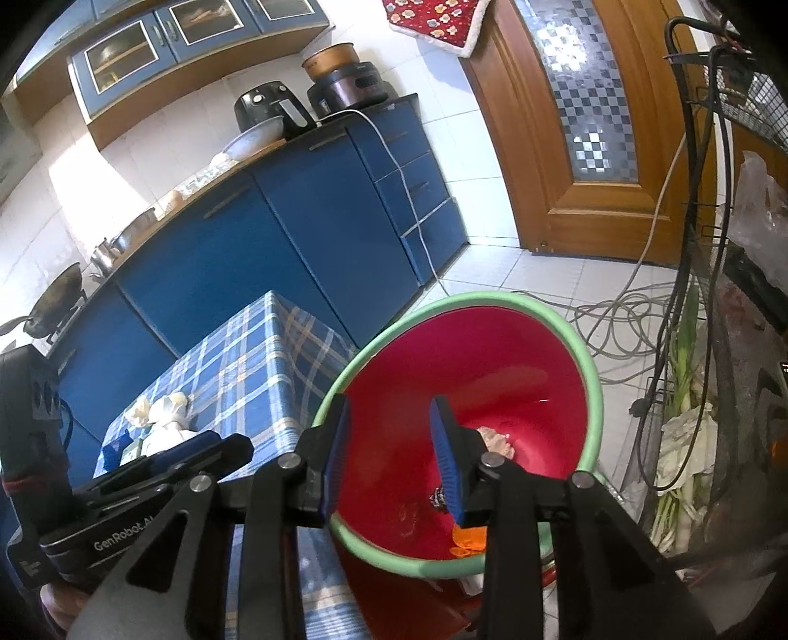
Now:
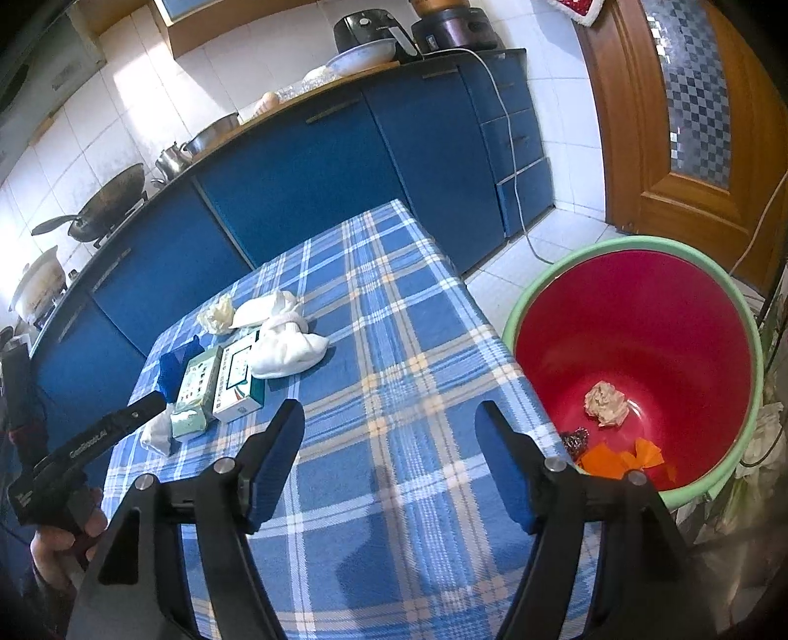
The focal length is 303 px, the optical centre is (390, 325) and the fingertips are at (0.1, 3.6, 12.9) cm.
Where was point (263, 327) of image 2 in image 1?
[158, 425]
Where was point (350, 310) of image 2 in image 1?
[216, 407]
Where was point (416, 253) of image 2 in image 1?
[263, 351]
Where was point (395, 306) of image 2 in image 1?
[239, 403]
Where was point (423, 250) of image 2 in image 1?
[268, 348]
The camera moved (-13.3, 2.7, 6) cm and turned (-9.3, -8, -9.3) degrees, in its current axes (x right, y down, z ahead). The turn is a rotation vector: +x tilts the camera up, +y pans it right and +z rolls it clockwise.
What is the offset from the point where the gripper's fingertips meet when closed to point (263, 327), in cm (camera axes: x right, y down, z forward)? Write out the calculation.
In image 1: (158, 425)
Lens distortion: too large to triangulate
Depth by eye ≈ 25.2 cm
Right of the camera ≈ -11.2 cm
Down from the camera ≈ 0.2 cm
From the fingertips = (right, down, depth) - fingertips = (-11.2, 0.2, 25.2) - (0.1, 3.6, 12.9) = (-11.3, -3.4, 12.3) cm
Between the fingers? no
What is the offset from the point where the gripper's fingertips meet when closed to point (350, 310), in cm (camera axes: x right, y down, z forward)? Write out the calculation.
In image 1: (216, 407)
Lens distortion: too large to triangulate
Depth by eye ≈ 28.4 cm
Right of the camera = (x - centre x) × depth / focal length = (350 - 390) × 28.4 / 303 = -3.7 cm
Down from the camera = (y - centre y) × depth / focal length = (310 - 325) × 28.4 / 303 = -1.4 cm
From the fingertips = (right, down, depth) - fingertips = (-3.7, -1.4, 28.4) - (0.1, 3.6, 12.9) = (-3.8, -5.0, 15.5) cm
Between the fingers? no
